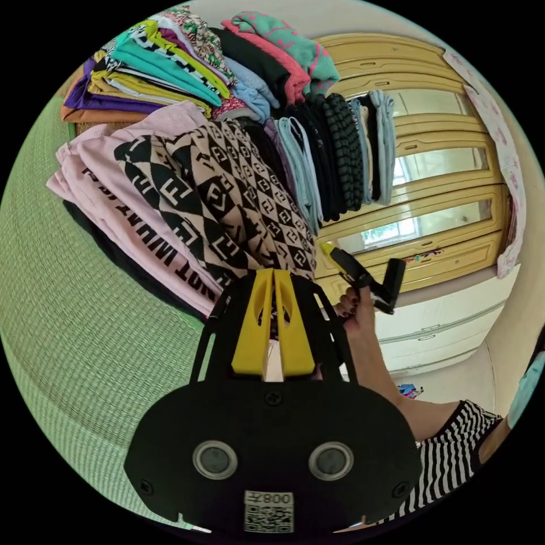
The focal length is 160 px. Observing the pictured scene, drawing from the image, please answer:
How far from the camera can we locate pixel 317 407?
42 millimetres

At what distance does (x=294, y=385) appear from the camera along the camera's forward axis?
5.0 cm

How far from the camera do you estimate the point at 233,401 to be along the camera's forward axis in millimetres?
44

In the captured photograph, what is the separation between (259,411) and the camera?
42 millimetres

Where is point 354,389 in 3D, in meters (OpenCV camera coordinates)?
(0.031, 0.043, 0.046)

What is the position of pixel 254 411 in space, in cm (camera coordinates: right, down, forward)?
(-0.6, 4.6, 4.2)

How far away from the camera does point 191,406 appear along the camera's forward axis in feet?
0.134

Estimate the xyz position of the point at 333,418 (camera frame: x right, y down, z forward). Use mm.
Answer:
(20, 48, 38)

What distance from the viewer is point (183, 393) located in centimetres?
4.5

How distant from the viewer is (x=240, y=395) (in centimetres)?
4.7

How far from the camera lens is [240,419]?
39 mm
